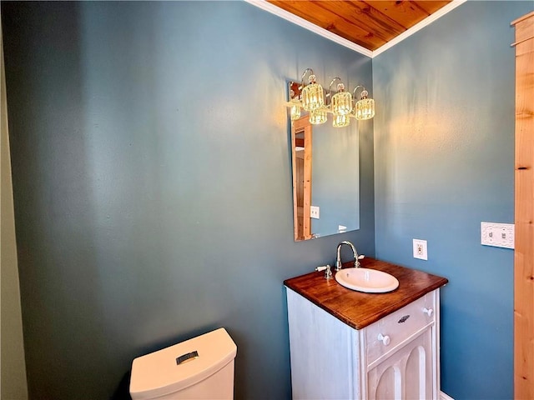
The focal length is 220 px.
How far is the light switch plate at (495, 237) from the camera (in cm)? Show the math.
Edge pixels: (480, 236), (514, 236)
Physical span ≈ 17.8 cm
Span in pixels = 514 - 480 = 34 px
Depth = focal length × physical span / span in pixels = 220 × 17.8 / 34 = 115.2 cm
